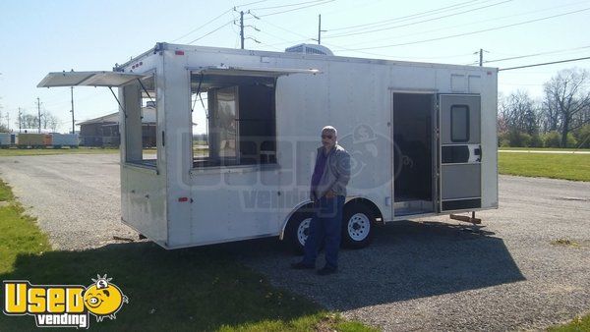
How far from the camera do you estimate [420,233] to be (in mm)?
8844

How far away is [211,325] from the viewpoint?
4531 millimetres

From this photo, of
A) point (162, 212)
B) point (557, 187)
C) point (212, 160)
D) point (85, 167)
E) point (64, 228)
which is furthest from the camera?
point (85, 167)

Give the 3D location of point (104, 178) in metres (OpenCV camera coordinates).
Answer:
(-7.38, 0.48, 19.72)

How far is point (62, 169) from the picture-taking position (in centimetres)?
2456

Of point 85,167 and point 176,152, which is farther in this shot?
point 85,167

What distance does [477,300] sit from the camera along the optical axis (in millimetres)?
5281

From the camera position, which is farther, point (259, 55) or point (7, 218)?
point (7, 218)

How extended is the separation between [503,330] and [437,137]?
3.96 metres

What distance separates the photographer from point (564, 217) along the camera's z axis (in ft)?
34.2

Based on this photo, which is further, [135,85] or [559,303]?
[135,85]

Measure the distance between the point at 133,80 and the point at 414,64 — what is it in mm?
4128

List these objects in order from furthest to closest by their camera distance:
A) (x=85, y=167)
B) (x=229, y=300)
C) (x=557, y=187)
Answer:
(x=85, y=167), (x=557, y=187), (x=229, y=300)

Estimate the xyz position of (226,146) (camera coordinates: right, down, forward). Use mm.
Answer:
(-1021, -287, 7598)

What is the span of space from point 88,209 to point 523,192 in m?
12.2

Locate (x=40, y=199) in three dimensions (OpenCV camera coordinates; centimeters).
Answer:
(-659, 88, 1318)

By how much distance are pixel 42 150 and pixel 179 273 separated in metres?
56.2

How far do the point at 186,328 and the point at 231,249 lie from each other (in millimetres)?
3169

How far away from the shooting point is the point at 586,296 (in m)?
5.39

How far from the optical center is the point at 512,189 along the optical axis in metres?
16.2

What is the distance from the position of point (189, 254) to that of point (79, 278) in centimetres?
153

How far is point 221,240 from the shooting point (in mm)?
6344

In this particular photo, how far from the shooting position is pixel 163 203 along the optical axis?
19.8 feet
